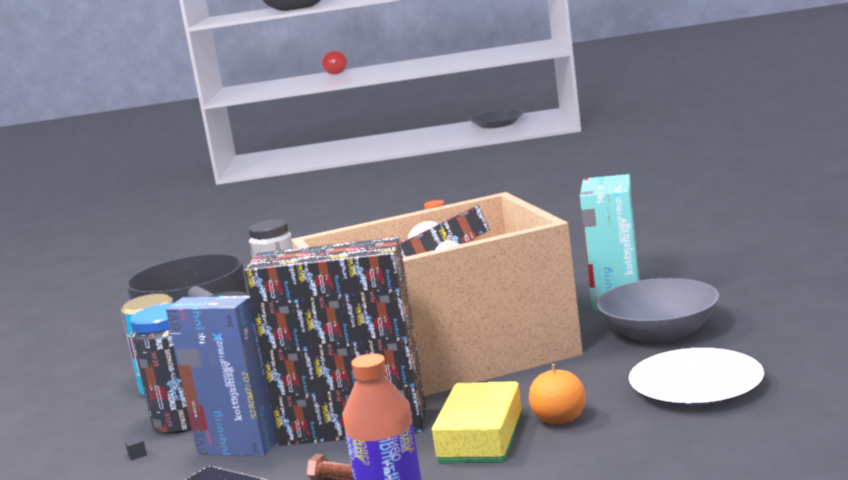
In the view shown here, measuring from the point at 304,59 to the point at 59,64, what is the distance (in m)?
0.932

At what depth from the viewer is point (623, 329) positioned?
137.7cm

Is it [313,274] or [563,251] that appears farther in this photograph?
[563,251]

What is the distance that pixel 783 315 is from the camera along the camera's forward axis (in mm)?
1418

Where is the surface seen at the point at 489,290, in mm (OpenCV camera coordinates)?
(78, 60, 1333)

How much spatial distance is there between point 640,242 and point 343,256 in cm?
73.2

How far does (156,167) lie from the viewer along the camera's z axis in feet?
9.955

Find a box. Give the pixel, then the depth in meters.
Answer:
(329,330), 1.217 meters

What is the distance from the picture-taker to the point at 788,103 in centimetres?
266.0

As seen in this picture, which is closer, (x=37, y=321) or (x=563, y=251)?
(x=563, y=251)

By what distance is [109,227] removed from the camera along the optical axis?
7.960ft

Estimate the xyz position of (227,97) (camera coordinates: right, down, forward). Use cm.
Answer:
(-47.9, -34.7, 274.0)

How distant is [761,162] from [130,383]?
1.278 metres

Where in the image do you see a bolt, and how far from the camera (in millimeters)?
[327,469], 1156 millimeters

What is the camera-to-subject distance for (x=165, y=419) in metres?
1.325

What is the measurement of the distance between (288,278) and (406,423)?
0.818 ft

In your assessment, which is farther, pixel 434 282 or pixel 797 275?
pixel 797 275

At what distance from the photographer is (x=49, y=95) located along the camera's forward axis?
4.317 meters

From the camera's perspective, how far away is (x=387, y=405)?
3.351ft
